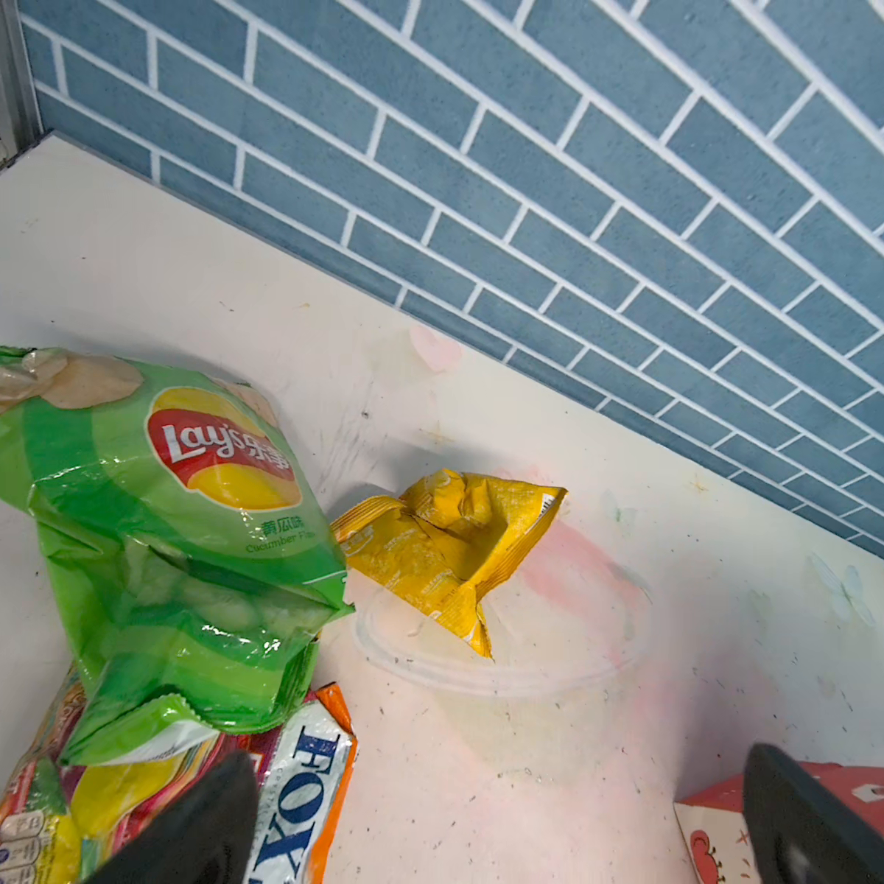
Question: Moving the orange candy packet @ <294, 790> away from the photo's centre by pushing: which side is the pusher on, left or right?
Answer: Right.

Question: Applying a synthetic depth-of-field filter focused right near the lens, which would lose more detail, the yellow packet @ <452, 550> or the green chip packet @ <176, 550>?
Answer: The yellow packet.

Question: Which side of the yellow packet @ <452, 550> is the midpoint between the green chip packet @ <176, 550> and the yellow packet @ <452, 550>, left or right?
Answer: Left.

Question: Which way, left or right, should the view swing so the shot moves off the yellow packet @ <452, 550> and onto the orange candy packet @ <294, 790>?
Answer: Left.

